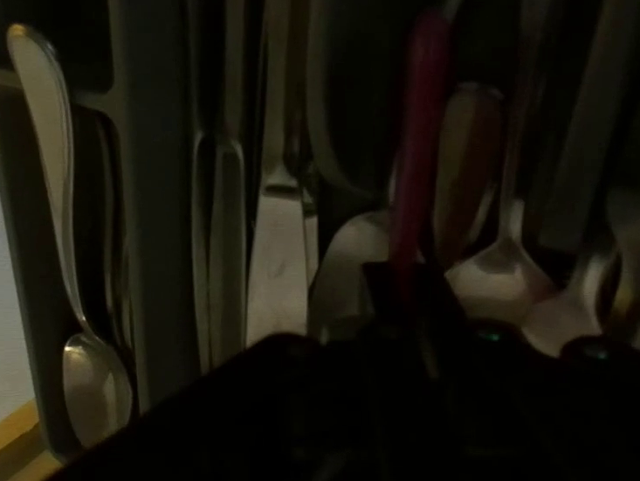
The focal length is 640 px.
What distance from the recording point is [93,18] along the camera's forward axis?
212 mm

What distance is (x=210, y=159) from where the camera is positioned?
0.211m

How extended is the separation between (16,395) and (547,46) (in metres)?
2.077

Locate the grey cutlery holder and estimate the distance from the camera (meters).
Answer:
(154, 183), 0.208 meters

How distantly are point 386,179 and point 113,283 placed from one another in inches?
5.04

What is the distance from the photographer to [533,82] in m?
0.167

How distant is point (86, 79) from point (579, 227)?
0.486ft

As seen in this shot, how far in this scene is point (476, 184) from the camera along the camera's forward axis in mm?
186

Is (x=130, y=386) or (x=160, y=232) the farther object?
(x=130, y=386)

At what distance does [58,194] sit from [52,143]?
0.020 meters

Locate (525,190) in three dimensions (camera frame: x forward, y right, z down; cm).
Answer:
(17.6, 5.5, -1.3)

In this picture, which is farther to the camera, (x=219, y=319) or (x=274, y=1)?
(x=219, y=319)

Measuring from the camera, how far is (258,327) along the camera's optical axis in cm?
22.9

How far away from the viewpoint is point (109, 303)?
261 mm

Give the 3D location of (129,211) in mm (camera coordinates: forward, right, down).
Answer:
(209, -63, -10)

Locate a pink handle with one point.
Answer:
[422, 115]

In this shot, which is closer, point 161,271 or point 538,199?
point 538,199

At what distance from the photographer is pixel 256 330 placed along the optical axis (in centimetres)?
23.0

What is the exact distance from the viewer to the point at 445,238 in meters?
0.197
